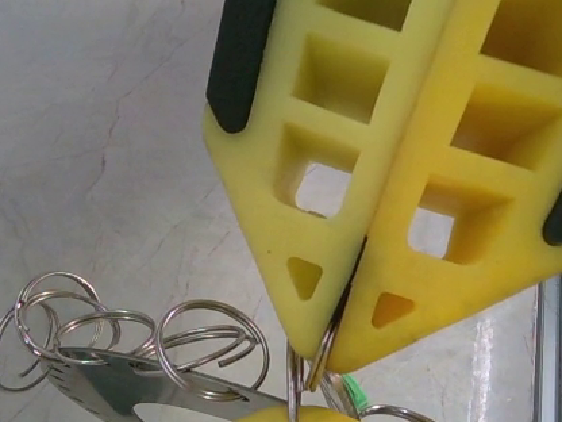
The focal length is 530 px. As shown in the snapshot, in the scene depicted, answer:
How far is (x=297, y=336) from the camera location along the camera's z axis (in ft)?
0.24

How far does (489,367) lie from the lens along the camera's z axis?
237mm

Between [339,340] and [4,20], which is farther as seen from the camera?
[4,20]

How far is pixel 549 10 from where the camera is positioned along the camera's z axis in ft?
0.19

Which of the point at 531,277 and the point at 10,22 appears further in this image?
the point at 10,22

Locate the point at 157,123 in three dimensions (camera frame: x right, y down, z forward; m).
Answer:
(-0.070, -0.049, 0.305)

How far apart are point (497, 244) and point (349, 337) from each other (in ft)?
0.08

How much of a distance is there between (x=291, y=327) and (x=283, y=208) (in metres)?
0.02

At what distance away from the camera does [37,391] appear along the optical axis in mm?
222

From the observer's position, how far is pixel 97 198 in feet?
0.90

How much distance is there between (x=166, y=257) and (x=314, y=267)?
19.7cm

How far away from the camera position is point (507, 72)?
0.06 m

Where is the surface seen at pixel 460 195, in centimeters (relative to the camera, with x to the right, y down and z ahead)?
(2.3, -0.2, 6.7)

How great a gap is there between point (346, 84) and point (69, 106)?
0.27 metres

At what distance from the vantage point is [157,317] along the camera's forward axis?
0.24 meters

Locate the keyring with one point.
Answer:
(134, 341)

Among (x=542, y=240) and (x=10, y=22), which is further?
(x=10, y=22)

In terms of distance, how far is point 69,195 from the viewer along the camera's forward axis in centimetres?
27.6
